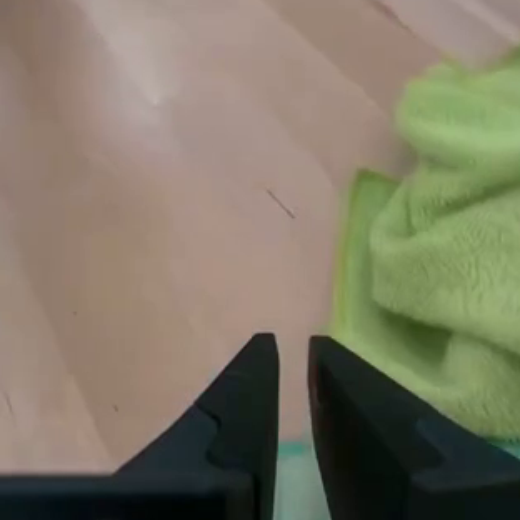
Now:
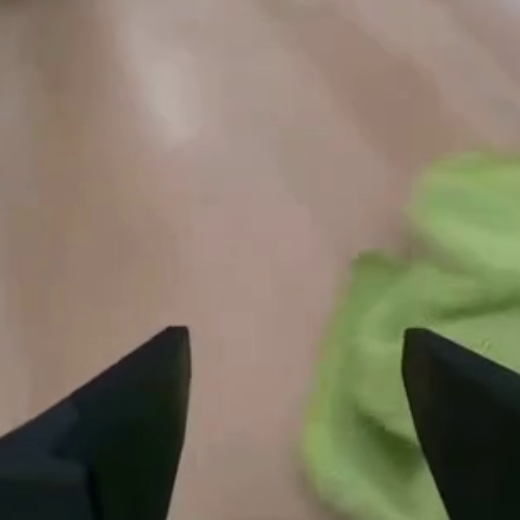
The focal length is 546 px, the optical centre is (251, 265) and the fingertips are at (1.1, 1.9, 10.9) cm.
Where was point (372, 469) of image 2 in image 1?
[403, 355]
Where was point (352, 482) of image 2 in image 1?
[386, 369]
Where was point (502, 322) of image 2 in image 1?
[503, 205]
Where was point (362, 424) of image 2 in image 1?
[386, 319]
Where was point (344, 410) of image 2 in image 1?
[366, 309]
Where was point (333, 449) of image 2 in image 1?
[360, 343]
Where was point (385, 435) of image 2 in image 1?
[412, 325]
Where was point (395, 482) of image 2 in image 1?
[426, 365]
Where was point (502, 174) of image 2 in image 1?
[480, 78]
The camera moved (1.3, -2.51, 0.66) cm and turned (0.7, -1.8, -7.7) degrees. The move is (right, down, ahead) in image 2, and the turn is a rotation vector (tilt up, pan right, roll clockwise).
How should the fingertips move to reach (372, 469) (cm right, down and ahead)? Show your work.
Match in image 1: (403, 355)
Lens distortion: small
With the camera's turn undone = (403, 355) rotated by (-0.7, 1.8, 7.7) degrees = (408, 384)
Shift in y = 384 - 469 = -85 px
Pixels from centre = 384 - 265 = 119 px
Depth = (focal length * move down - pixels from centre * move ahead) / shift = (546 * (-2.51) - 119 * 0.66) / (-85) = (-1370.46 - 78.54) / (-85) = -1449 / (-85) = 17.0 cm
Right of the camera = (x - centre x) * depth / focal length = (372 - 251) * 17.0 / 546 = 3.8 cm
Down from the camera = (y - centre y) * depth / focal length = (469 - 265) * 17.0 / 546 = 6.4 cm
From the fingertips = (right, down, depth) - fingertips = (3.8, 6.4, 17.0) - (1.1, 1.9, 10.9) = (2.7, 4.5, 6.1) cm
Is that point where the fingertips would close? no
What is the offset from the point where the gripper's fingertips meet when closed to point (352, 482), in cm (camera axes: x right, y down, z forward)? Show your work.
Match in image 1: (386, 369)
Lens distortion: small
With the camera's turn undone = (386, 369) rotated by (-0.7, 1.8, 7.7) degrees = (389, 395)
Shift in y = 395 - 482 = -87 px
Pixels from centre = 395 - 265 = 130 px
Depth = (focal length * move down - pixels from centre * move ahead) / shift = (546 * (-2.51) - 130 * 0.66) / (-87) = (-1370.46 - 85.8) / (-87) = -1456.26 / (-87) = 16.7 cm
Right of the camera = (x - centre x) * depth / focal length = (352 - 251) * 16.7 / 546 = 3.1 cm
Down from the camera = (y - centre y) * depth / focal length = (482 - 265) * 16.7 / 546 = 6.6 cm
From the fingertips = (right, down, depth) - fingertips = (3.1, 6.6, 16.7) - (1.1, 1.9, 10.9) = (2.0, 4.7, 5.8) cm
Is that point where the fingertips would close? no
